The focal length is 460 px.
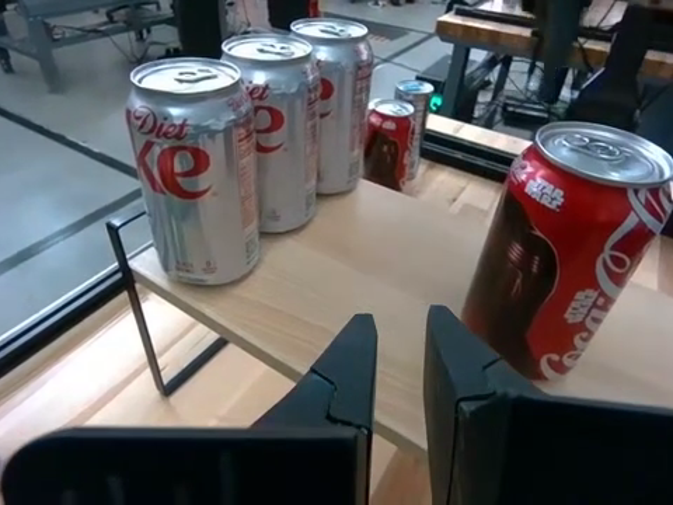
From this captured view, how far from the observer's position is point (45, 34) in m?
2.813

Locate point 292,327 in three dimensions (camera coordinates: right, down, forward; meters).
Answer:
(-0.026, 0.044, 0.266)

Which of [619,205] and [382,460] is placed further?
[382,460]

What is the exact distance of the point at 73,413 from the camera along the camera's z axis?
1.210 feet

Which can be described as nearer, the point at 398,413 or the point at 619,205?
the point at 619,205

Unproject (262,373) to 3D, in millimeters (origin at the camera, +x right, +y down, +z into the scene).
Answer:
(-67, 110, 411)

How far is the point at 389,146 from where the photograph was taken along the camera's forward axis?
59.9cm

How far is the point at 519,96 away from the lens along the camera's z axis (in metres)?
2.513

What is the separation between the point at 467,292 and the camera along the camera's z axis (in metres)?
0.270

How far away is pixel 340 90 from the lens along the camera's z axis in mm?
319

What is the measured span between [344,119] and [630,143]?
0.185 meters

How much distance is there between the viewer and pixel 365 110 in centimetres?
34.7

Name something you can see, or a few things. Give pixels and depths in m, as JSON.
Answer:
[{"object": "red can", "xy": [569, 253], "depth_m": 0.202}, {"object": "silver cans", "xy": [254, 133], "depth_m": 0.253}]

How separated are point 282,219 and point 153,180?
0.103 metres

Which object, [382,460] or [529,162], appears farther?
[382,460]

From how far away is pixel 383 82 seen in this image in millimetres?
3188

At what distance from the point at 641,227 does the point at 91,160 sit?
254.8 cm
